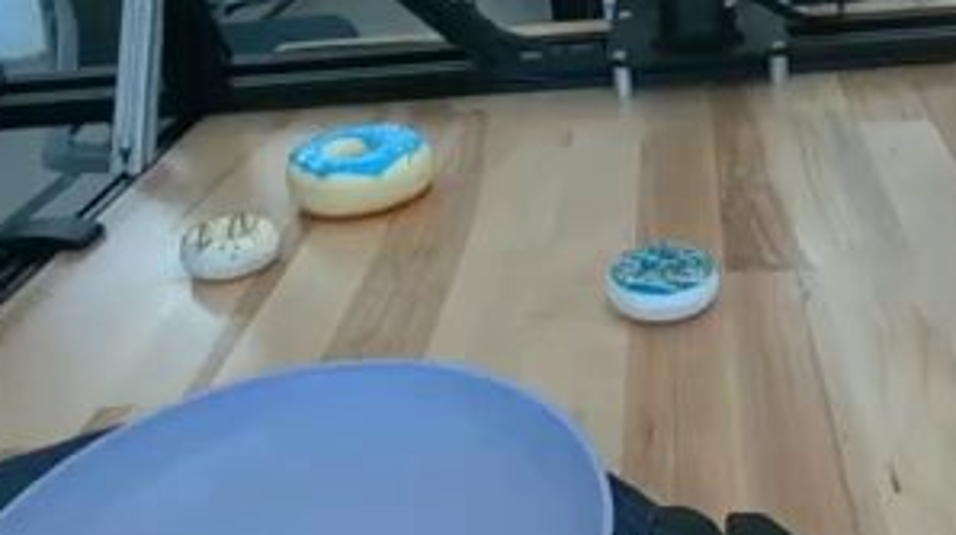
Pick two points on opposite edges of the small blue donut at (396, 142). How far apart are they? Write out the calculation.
True size ≈ 7.4 cm
Edges: (293, 154), (424, 147)
Size in pixels = √((424 - 293)² + (154 - 147)²) = 131 px
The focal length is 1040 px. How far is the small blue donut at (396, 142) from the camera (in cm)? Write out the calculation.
Distance = focal length × true size / size in pixels = 1040 × 7.4 / 131 = 58.7 cm
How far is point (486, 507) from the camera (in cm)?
34.0
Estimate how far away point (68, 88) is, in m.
0.743
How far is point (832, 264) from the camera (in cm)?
48.3
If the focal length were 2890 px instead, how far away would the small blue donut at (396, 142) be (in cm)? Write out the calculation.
Distance = focal length × true size / size in pixels = 2890 × 7.4 / 131 = 163.3 cm
